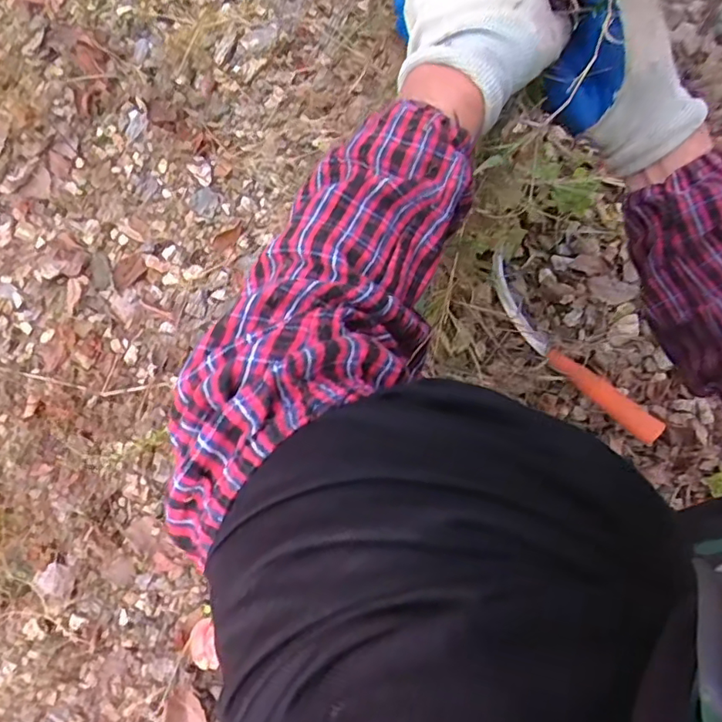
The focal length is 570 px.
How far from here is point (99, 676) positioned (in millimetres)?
564

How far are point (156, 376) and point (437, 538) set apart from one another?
20.72 inches

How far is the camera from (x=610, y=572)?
0.135 m

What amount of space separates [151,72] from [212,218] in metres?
0.199

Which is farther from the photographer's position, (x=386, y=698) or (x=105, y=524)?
(x=105, y=524)

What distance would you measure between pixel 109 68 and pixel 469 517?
738mm

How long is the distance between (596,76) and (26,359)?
596mm

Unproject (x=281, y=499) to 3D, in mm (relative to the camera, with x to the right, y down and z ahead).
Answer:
(-23, 41, 166)

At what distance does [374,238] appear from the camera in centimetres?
27.1

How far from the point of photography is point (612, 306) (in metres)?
0.648

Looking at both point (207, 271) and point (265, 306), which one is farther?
point (207, 271)

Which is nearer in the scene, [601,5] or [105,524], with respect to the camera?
[601,5]

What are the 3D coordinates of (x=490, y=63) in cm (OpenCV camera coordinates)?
(6.9, -15.7, 29.9)

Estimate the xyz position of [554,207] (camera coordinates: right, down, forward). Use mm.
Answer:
(212, -169, 621)

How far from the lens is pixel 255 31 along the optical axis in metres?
0.698

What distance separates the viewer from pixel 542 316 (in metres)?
0.648

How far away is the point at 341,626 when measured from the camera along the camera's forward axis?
12.7cm

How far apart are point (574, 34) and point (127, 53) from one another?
565 millimetres

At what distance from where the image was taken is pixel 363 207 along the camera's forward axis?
10.74 inches

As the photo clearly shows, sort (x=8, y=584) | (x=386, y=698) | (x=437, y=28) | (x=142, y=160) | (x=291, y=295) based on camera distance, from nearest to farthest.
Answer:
(x=386, y=698) < (x=291, y=295) < (x=437, y=28) < (x=8, y=584) < (x=142, y=160)

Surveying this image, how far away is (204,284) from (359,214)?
0.406 metres

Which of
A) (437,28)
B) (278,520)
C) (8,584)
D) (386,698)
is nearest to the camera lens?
(386,698)

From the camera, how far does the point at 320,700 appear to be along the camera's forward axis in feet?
0.374
